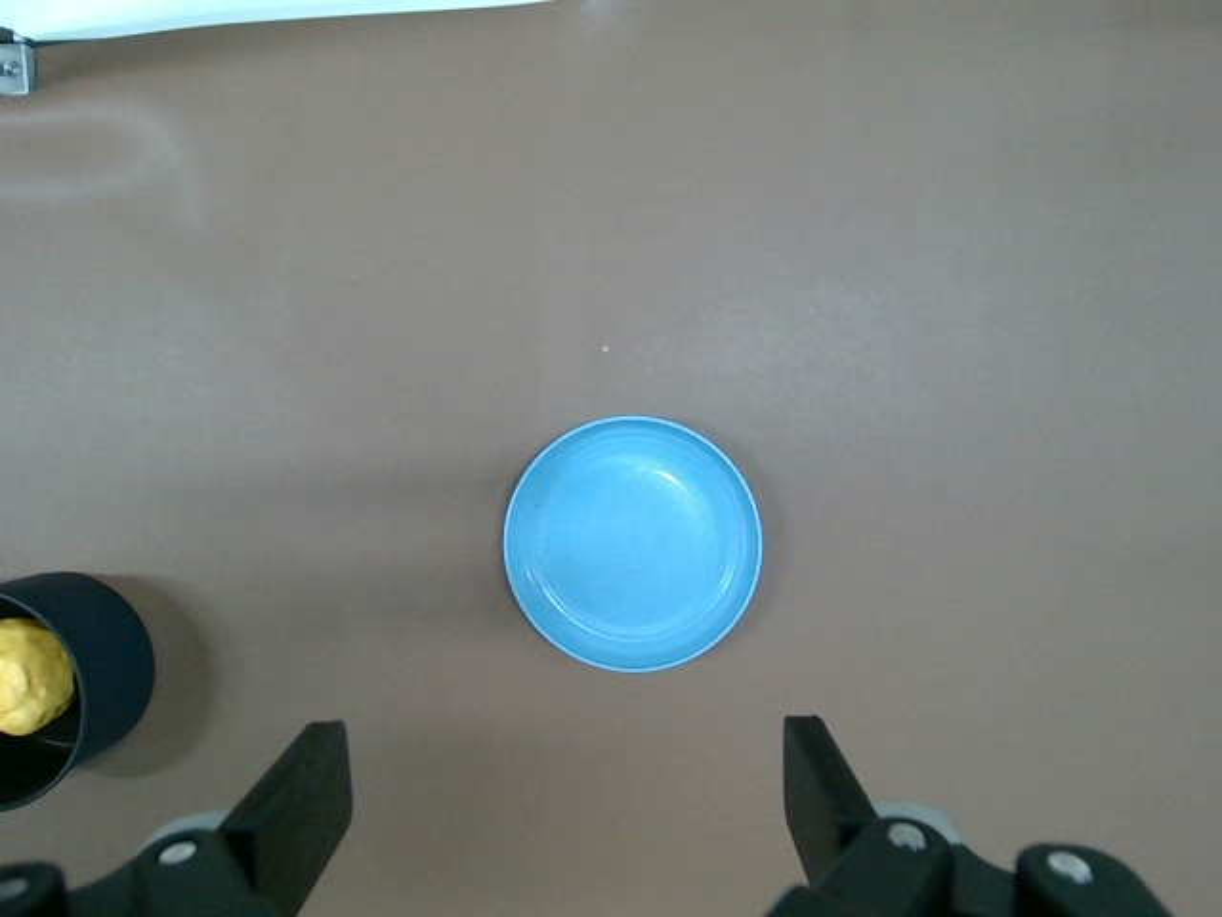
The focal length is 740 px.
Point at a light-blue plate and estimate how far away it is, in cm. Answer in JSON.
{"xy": [634, 543], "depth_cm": 58.3}
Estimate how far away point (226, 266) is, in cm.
59.9
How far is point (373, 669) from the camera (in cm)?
61.4
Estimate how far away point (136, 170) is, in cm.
60.0
